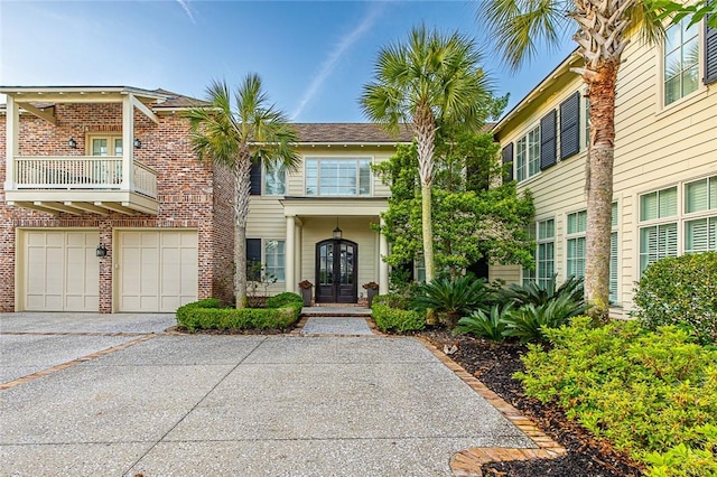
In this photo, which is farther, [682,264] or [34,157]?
[34,157]

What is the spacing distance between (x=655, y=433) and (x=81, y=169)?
456 inches

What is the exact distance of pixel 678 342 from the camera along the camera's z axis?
302 cm

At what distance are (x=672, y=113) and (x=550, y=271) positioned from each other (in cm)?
449

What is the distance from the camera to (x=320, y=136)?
1341cm

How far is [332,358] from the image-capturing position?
5746 mm

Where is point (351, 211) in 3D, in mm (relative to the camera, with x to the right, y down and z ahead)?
(-220, -831, 11578)

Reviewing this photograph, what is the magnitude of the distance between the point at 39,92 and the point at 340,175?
821 centimetres

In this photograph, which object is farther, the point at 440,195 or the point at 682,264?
the point at 440,195

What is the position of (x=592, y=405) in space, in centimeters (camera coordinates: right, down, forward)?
(188, 135, 308)

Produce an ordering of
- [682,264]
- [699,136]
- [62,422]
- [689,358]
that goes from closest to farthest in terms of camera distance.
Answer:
[689,358] < [62,422] < [682,264] < [699,136]

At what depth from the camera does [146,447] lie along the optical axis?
2.92m

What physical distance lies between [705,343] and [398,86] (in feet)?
21.2

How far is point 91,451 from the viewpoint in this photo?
2863 millimetres

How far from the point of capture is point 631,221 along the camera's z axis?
6.82 m

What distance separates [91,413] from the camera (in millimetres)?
3611

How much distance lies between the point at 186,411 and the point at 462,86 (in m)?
6.90

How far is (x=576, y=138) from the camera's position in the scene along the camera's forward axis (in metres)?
8.17

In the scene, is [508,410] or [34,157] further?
[34,157]

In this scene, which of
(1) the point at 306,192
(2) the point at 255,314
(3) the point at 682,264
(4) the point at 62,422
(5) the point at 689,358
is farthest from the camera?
(1) the point at 306,192

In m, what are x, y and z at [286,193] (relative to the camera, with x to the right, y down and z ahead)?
(-2.51, -1.58, 13.30)

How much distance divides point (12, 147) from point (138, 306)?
493 centimetres

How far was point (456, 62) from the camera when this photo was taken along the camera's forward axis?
294 inches
